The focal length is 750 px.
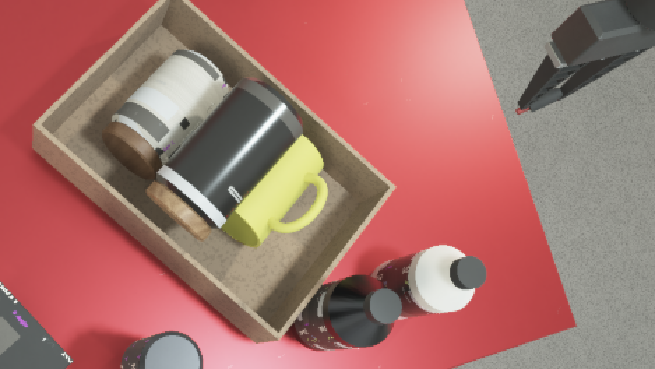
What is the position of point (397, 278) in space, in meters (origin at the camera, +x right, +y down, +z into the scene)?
(0.068, 0.094, 0.767)

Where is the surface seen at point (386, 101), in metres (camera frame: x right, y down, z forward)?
(0.065, -0.095, 0.890)

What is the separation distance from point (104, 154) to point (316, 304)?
26.1 centimetres

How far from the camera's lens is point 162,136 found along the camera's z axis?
0.701 meters

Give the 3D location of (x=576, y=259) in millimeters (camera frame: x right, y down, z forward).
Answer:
(565, 174, 1833)

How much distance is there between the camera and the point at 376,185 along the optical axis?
0.791 m

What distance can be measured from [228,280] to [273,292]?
4.9 cm

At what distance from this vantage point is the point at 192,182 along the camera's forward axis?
0.646 meters

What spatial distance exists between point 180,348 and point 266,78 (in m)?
0.293

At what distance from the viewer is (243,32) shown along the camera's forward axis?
0.843m

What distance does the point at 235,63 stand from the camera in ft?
2.538

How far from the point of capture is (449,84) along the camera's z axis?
927 millimetres

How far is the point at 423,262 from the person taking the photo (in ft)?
2.410

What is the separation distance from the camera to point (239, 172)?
659 millimetres

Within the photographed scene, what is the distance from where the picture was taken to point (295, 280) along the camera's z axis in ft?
2.599
